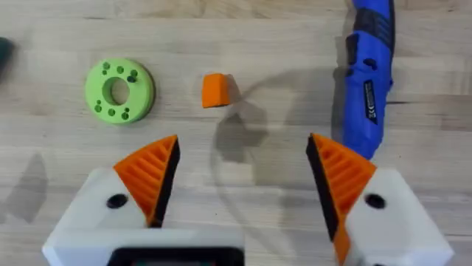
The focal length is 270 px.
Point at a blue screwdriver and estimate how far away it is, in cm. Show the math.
Pixel: (372, 74)
Edge pixels: (346, 75), (392, 81)
Size in the image = sqrt((392 - 346)**2 + (81 - 75)**2) = 46 px
True size ~ 5.3 cm
Depth = focal length * true size / size in the image = 270 * 5.3 / 46 = 31.1 cm
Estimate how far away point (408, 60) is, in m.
0.34
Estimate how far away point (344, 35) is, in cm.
34.6
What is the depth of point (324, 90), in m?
0.35
